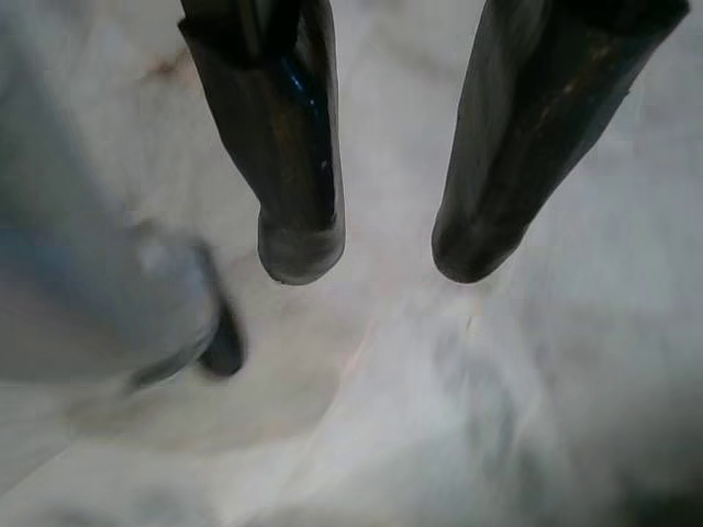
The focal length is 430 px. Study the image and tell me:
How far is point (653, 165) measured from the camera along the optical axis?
93.5 centimetres

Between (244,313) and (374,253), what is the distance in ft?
0.711

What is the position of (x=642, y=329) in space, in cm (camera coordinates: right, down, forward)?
(58.4, 12.5, 86.8)

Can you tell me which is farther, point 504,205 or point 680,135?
point 680,135

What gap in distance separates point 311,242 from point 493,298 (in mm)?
697

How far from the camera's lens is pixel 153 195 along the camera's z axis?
1.924 ft

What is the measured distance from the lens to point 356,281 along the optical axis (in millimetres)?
668

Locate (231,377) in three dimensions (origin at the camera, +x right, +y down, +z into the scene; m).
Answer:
(-0.167, 0.150, 0.593)

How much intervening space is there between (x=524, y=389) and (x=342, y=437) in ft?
1.054

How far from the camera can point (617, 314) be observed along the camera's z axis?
849 mm

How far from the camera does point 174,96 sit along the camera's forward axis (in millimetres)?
634

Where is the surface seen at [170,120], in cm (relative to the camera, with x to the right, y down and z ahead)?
(-26.4, -21.4, 62.3)

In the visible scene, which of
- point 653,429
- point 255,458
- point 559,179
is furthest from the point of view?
point 653,429

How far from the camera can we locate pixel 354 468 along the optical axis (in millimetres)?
616

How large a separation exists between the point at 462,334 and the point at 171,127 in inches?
21.33

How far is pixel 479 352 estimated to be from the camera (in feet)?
2.308

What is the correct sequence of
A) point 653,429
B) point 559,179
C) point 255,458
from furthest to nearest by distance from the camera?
1. point 653,429
2. point 255,458
3. point 559,179

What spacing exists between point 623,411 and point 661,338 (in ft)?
0.603

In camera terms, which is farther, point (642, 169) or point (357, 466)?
point (642, 169)

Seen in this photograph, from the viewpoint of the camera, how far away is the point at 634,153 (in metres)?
0.926

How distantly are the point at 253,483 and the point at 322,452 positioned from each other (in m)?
0.100

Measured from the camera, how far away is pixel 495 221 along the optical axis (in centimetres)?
7.5
